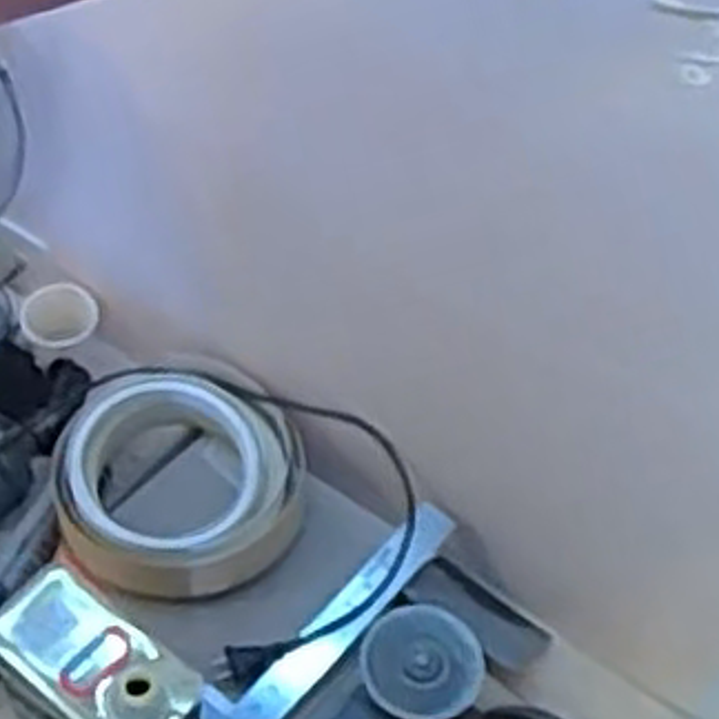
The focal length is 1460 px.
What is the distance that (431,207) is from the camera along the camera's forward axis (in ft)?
3.69

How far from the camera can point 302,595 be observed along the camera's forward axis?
129.6cm

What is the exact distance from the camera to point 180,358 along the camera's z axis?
4.438ft

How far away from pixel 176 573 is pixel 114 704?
0.22 m

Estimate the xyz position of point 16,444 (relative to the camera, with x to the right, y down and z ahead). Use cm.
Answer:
(-33.0, 8.2, 138.4)

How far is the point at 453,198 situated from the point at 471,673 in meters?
0.38

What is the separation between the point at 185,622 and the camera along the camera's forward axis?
4.162 feet

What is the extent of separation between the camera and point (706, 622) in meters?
1.19

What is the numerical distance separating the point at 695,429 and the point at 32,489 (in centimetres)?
61.1

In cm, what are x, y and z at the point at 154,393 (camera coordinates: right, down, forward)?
(-19.1, 3.2, 134.9)

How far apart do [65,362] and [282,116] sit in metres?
0.43

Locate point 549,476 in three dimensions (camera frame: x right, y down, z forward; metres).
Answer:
(0.154, 0.096, 1.223)

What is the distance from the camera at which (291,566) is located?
1.33 m

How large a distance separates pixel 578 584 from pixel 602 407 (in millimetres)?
186

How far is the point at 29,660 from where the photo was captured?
1.08m

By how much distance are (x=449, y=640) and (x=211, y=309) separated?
0.36 m

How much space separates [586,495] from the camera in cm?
120.8

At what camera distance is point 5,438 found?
1.39 m
